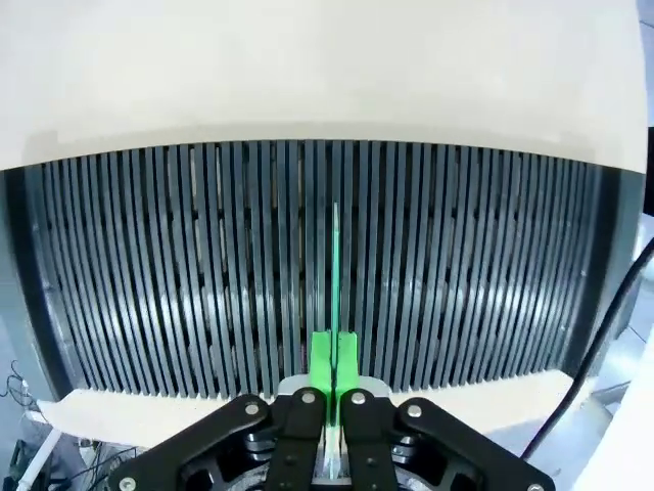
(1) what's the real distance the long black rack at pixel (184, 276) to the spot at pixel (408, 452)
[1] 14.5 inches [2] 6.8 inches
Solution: [2] 6.8 inches
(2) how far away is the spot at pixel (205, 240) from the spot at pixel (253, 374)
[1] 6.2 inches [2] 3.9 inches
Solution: [2] 3.9 inches
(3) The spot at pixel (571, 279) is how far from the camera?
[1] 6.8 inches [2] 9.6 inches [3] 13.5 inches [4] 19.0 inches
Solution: [2] 9.6 inches
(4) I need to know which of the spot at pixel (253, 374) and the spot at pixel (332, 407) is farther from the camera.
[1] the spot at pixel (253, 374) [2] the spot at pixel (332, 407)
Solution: [1] the spot at pixel (253, 374)
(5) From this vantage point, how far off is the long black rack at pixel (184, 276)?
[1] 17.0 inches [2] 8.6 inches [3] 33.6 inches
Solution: [2] 8.6 inches
